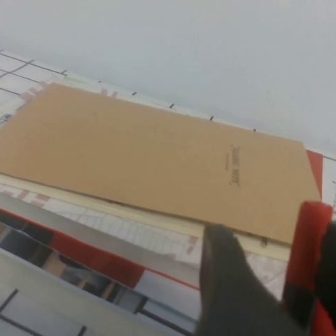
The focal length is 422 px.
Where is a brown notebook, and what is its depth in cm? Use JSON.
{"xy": [134, 154], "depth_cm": 28.1}
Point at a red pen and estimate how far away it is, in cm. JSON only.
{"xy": [310, 244], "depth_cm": 12.9}
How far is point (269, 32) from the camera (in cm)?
40.4
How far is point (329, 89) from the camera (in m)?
0.413
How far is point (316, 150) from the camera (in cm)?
45.0
